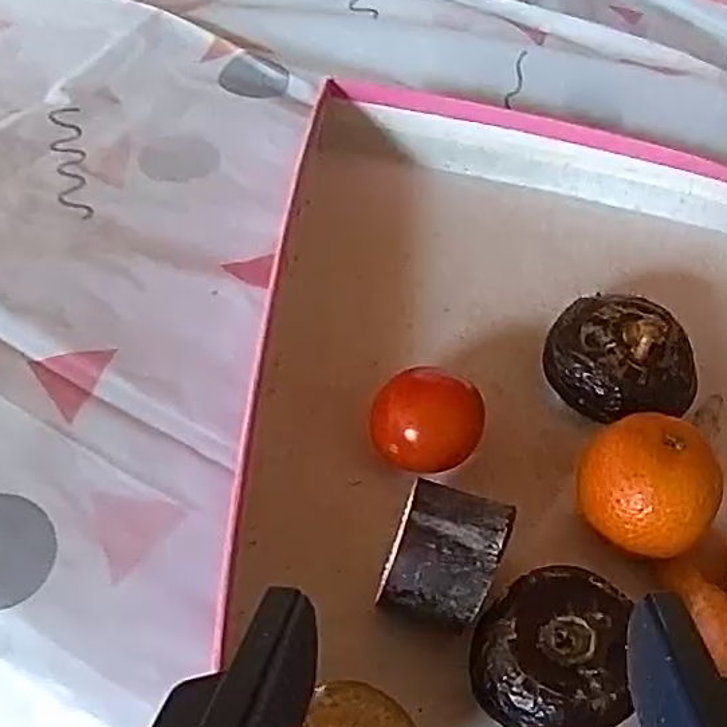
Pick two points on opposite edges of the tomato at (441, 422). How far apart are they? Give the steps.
Real size ≈ 3.0 cm
Edge pixels: (370, 412), (484, 429)
Apparent size = √((484 − 370)² + (429 − 412)²) = 115 px
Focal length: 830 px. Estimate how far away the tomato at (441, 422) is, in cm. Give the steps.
Distance = focal length × real size ÷ apparent size = 830 × 3.0 ÷ 115 = 21.7 cm
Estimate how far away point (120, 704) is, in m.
0.166
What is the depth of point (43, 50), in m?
0.308
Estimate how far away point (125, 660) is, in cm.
17.2
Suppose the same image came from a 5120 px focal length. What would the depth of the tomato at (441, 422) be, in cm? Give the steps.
Distance = focal length × real size ÷ apparent size = 5120 × 3.0 ÷ 115 = 133.6 cm
